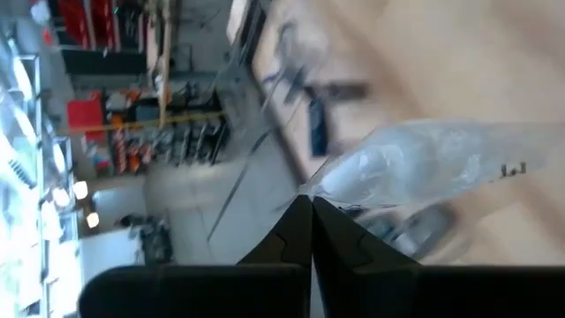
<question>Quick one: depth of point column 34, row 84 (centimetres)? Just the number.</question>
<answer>410.6</answer>
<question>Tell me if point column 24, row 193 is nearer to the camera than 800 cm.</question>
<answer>Yes.</answer>
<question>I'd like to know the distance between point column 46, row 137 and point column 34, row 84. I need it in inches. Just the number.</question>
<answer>30.4</answer>
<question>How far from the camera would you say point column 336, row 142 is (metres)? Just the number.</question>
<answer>0.475</answer>
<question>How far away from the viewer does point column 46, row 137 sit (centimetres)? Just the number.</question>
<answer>425.8</answer>
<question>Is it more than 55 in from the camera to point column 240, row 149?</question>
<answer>Yes.</answer>
